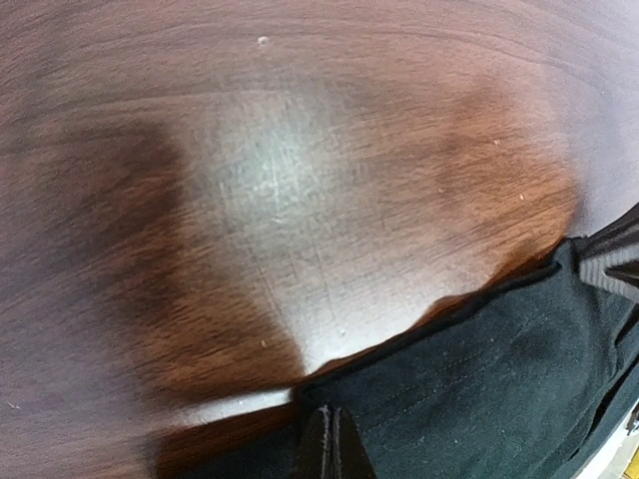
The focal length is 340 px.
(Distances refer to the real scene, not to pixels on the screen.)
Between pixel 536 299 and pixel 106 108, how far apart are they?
175mm

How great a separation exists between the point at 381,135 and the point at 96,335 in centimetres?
10.4

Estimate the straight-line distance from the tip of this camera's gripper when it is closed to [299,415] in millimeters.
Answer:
17

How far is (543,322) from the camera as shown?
132 mm

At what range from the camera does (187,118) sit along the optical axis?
3.06 inches

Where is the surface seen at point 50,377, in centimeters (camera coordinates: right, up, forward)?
(-8.5, -3.9, 7.3)

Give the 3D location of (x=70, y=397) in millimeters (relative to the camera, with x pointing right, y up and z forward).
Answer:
(-80, -46, 77)

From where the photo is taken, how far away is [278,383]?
10.2 cm

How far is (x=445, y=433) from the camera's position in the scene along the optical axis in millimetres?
110

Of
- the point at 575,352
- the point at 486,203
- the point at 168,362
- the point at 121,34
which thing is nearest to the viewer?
the point at 121,34

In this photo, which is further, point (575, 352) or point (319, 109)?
point (575, 352)

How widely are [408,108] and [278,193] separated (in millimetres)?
51

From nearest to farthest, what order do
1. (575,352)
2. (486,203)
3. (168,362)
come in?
1. (168,362)
2. (486,203)
3. (575,352)

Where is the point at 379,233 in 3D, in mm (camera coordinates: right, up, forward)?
(16, 5, 104)

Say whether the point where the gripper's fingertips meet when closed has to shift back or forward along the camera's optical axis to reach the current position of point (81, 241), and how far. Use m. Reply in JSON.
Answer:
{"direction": "back", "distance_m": 0.020}

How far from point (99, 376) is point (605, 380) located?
0.288 m

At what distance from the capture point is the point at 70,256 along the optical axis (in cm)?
7.2

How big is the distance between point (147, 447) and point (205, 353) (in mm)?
44

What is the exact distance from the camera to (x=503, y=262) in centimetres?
13.0

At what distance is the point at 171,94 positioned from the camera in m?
0.075

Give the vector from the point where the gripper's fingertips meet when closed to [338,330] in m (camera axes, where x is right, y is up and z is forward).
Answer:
(0.002, 0.027, 0.013)

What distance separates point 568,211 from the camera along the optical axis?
5.71 inches

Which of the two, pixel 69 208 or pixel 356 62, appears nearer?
pixel 69 208

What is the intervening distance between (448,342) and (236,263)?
0.080 m

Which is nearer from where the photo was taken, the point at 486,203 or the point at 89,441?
the point at 89,441

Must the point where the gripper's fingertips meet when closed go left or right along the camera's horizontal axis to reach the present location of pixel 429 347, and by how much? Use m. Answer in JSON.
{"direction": "right", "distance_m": 0.036}

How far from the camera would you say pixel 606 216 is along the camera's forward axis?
0.166 meters
